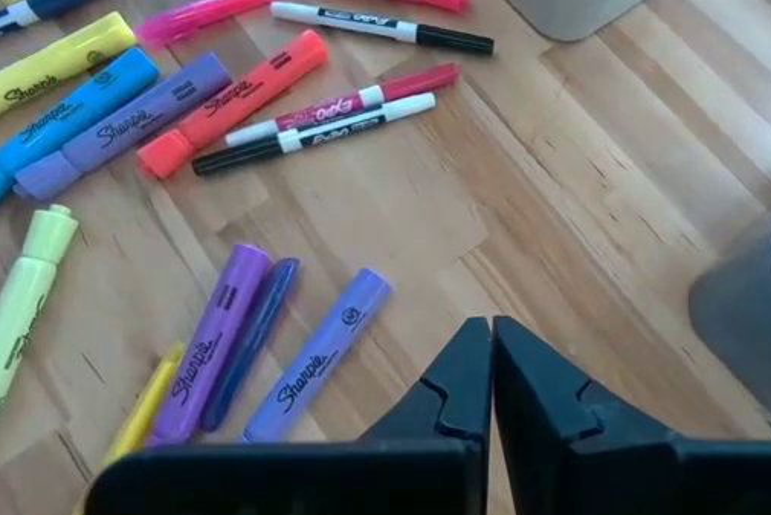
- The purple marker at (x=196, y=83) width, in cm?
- 1.8 cm
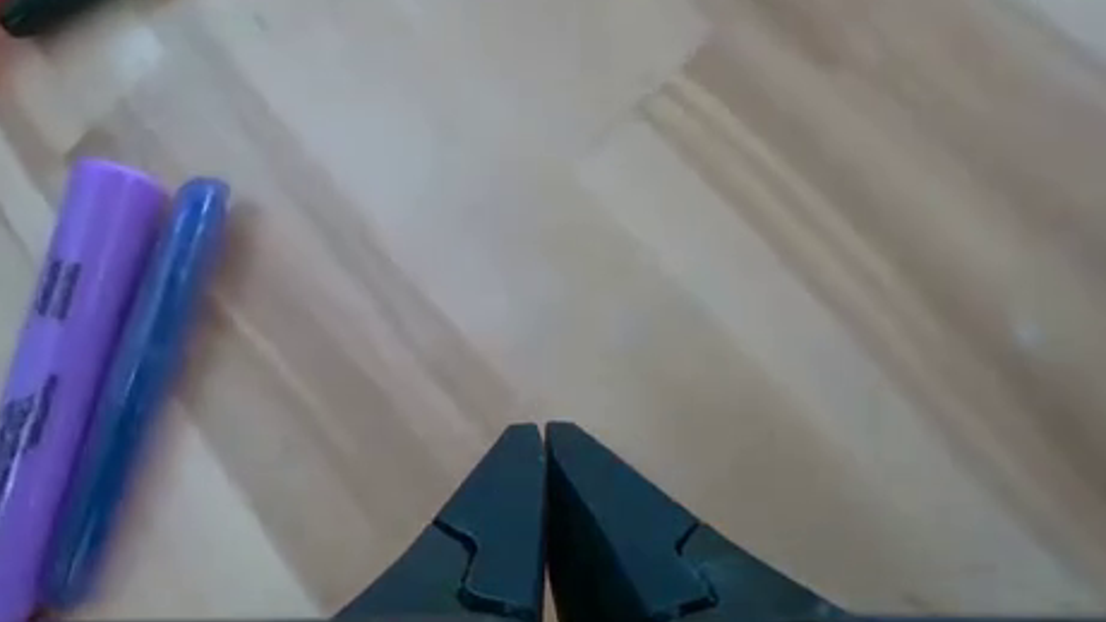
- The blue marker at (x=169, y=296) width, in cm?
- 1.1 cm
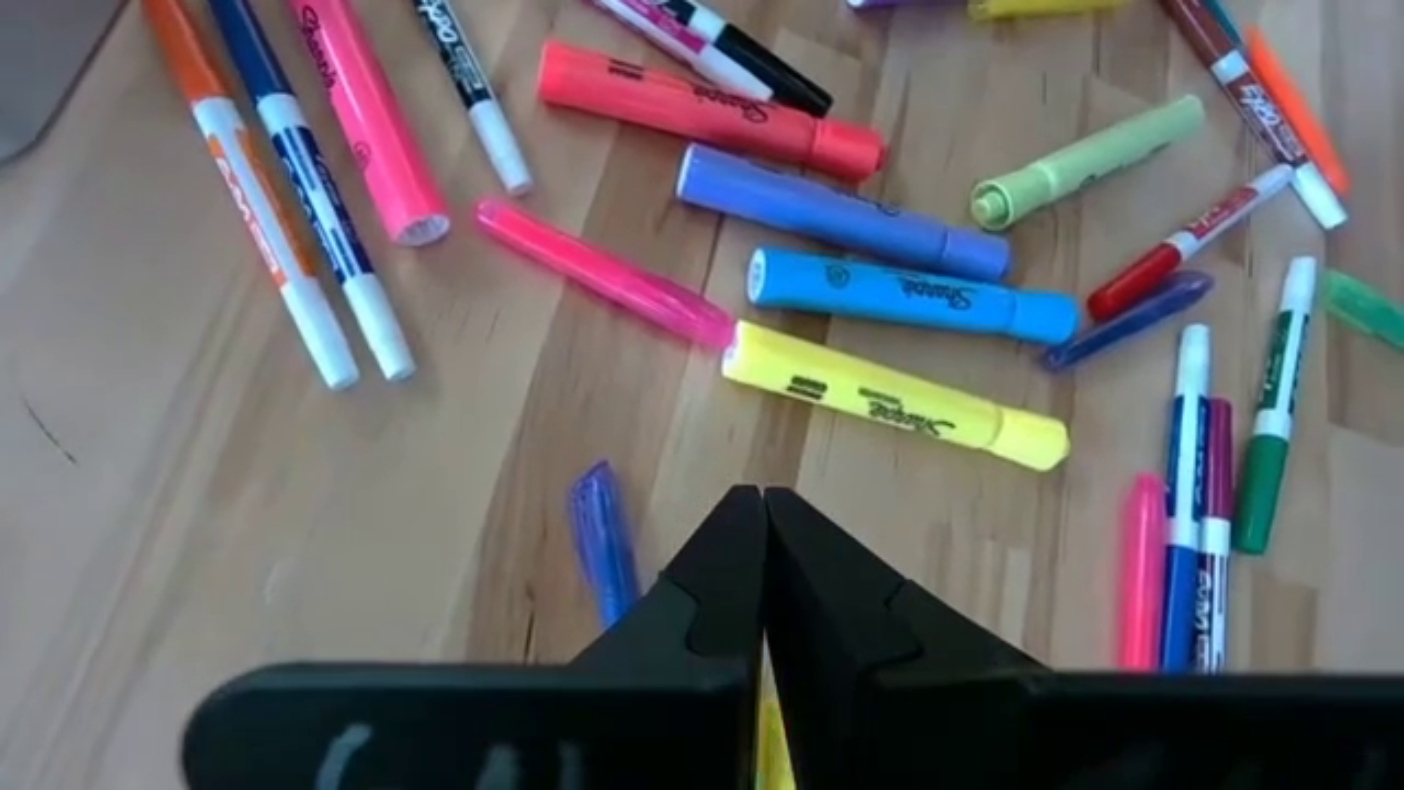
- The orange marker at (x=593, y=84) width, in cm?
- 1.8 cm
